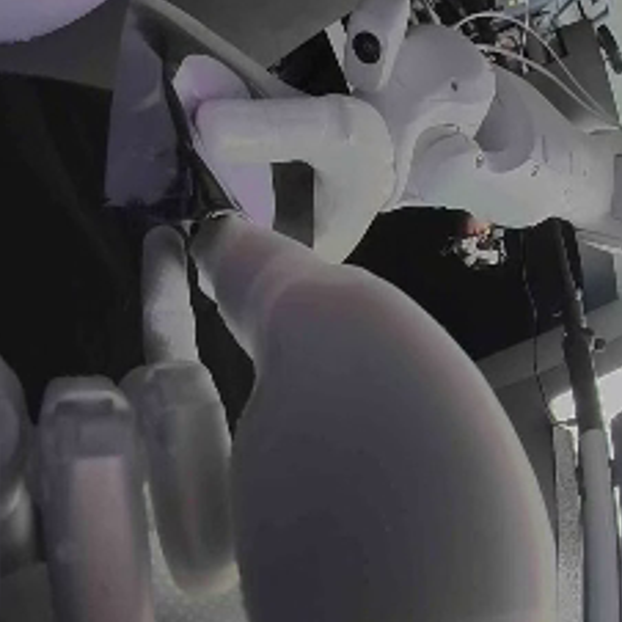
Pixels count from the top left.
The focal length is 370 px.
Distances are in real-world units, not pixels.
[request] How distant is pixel (554, 383) from pixel (224, 28)?
[reply] approx. 263 centimeters
[request] How long would a straight line from pixel (301, 26) to pixel (516, 356) be?
[reply] approx. 270 centimeters
[request] pixel (224, 28) vs pixel (554, 383), which is further away
[reply] pixel (554, 383)
[request] Between pixel (48, 144) and pixel (383, 257), which is nearer the lens?
[reply] pixel (48, 144)
[request] For this image, determine the depth of pixel (516, 356).
[reply] approx. 266 centimeters
[request] Please estimate how far pixel (383, 257) lies from pixel (4, 251).
[reply] approx. 266 centimeters
[request] Check: pixel (301, 26) nearer than 120 centimeters to camera? (yes/no)
[reply] yes
